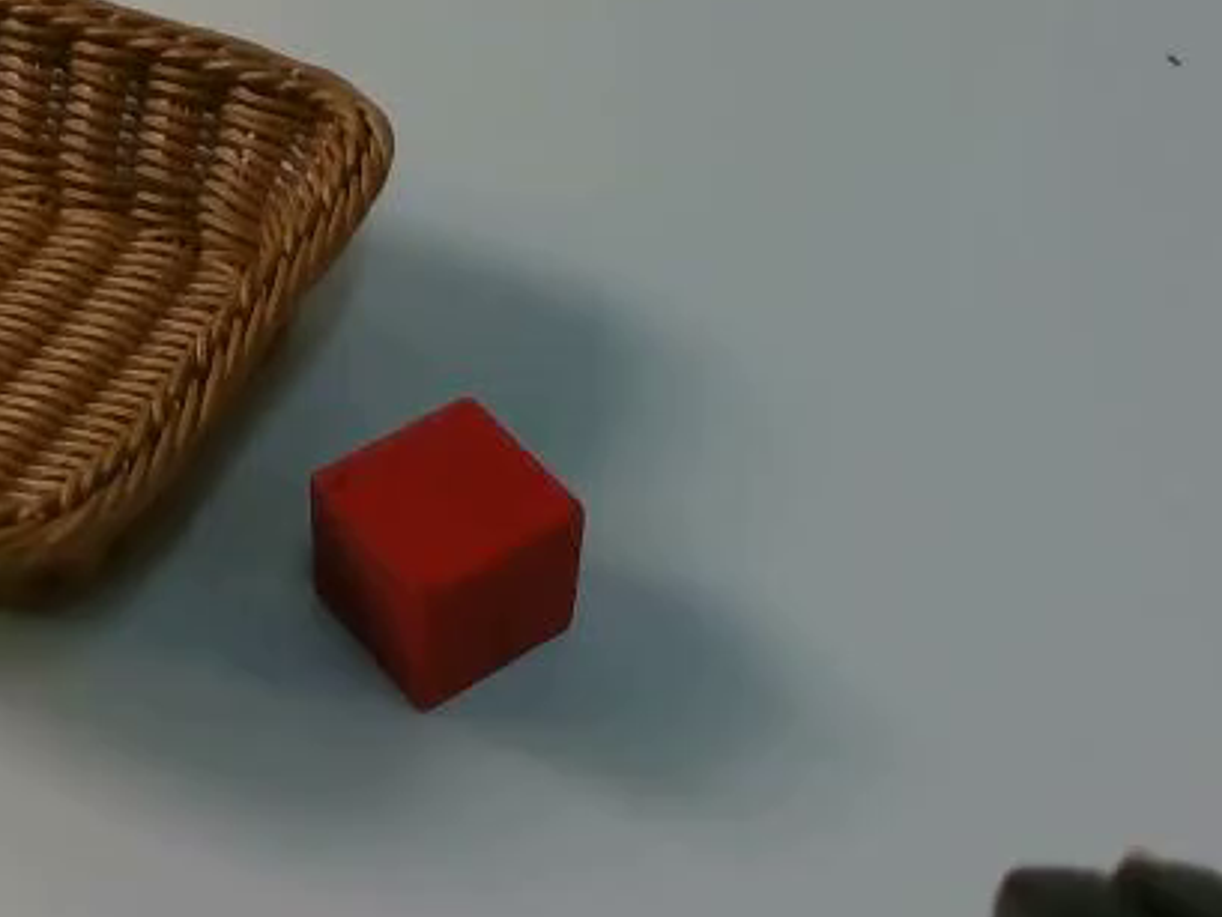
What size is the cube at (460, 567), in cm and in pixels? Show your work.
Physical size ≈ 6.7 cm
Opposite edges: (383, 436), (513, 658)
Size in pixels = sqrt((513 - 383)^2 + (658 - 436)^2) = 257 px
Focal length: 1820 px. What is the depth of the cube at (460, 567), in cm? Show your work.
Depth = focal length * physical size / size in pixels = 1820 * 6.7 / 257 = 47.4 cm
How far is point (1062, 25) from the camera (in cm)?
67.5
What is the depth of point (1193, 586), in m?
0.499
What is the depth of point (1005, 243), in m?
0.593
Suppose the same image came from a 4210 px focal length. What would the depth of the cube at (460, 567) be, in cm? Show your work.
Depth = focal length * physical size / size in pixels = 4210 * 6.7 / 257 = 109.8 cm
